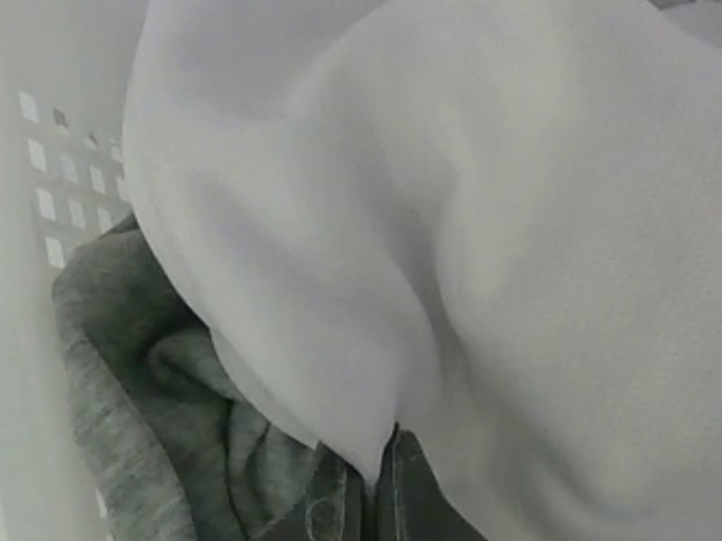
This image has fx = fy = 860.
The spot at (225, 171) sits 13 centimeters from the camera.
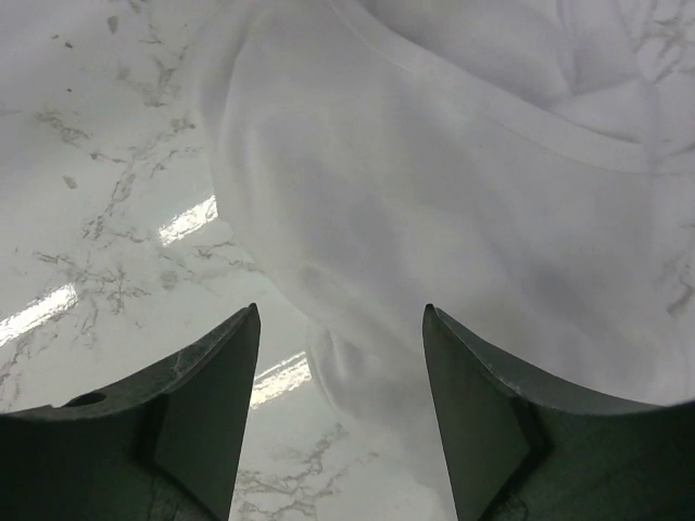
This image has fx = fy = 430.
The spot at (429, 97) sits 24 centimeters from the camera.
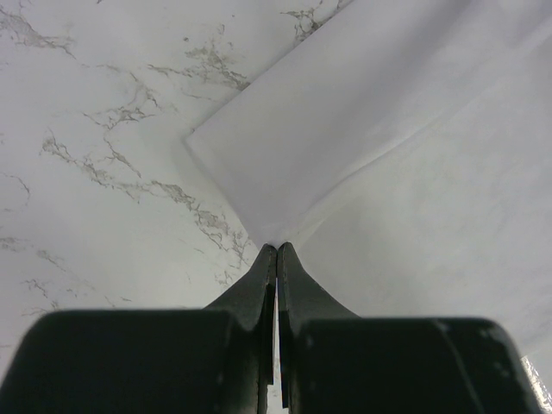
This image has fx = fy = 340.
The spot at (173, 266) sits 27 centimeters from the camera.
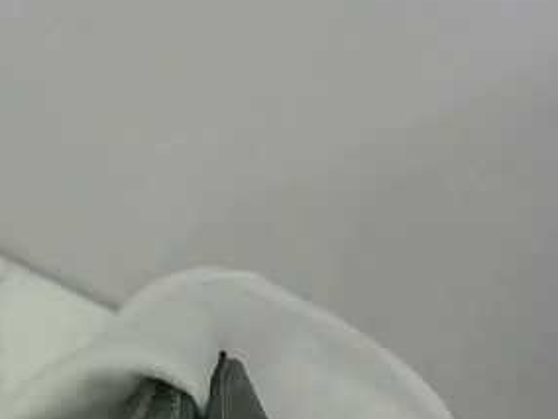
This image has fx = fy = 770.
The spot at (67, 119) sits 58 centimeters from the camera.
